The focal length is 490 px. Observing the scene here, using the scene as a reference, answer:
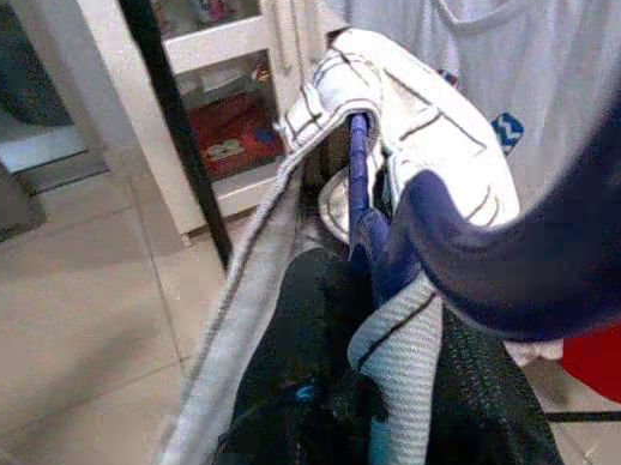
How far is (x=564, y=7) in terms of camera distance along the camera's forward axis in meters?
0.357

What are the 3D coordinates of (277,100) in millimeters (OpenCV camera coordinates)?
(-67, -272, 1009)

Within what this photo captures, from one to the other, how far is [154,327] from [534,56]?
87.3 cm

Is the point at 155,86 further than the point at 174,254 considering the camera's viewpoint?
No

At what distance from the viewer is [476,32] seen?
41.9 cm

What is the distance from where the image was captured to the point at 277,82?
985 millimetres

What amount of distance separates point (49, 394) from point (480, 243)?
107.2 cm

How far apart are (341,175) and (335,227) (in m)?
0.013

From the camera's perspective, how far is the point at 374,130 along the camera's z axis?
111 mm

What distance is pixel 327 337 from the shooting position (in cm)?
6.4

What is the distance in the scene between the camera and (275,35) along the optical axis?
3.029ft

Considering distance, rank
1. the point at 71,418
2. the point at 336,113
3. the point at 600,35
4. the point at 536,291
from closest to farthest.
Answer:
the point at 536,291 → the point at 336,113 → the point at 600,35 → the point at 71,418

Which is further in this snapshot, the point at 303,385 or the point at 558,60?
the point at 558,60

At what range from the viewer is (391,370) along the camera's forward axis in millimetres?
57

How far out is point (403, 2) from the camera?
470 mm

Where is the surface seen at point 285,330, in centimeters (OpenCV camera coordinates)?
(-0.3, 1.3, 6.7)

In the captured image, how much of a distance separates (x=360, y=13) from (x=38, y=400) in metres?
0.898
